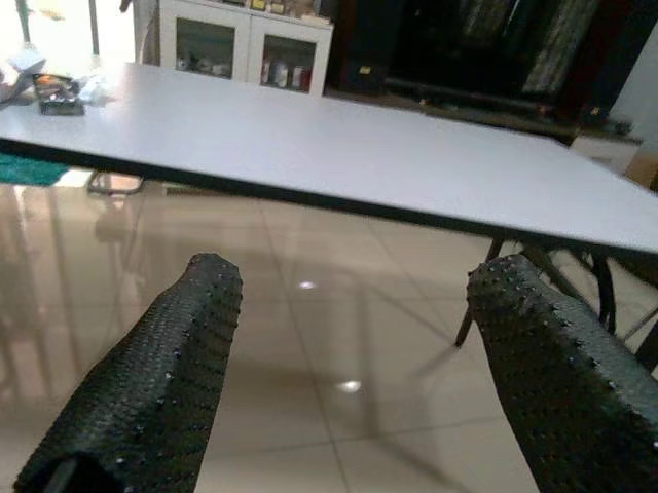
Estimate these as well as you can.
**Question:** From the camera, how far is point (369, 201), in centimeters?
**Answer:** 47.3 cm

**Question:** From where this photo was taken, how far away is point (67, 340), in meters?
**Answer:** 1.064 m

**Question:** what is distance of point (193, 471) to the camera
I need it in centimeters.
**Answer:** 7.0 cm

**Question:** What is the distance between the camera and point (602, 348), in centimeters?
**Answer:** 6.3 cm

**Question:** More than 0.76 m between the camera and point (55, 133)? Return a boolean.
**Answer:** false

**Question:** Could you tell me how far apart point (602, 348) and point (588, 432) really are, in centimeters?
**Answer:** 1.4 cm

